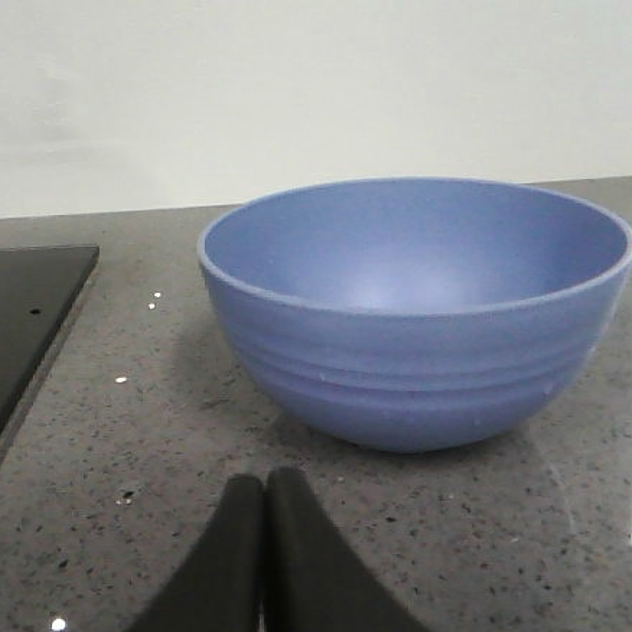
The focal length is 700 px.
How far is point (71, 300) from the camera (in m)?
0.401
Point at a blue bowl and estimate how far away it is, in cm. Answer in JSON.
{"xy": [410, 313], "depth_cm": 18.9}
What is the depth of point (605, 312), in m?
0.212
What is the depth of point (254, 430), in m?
0.277
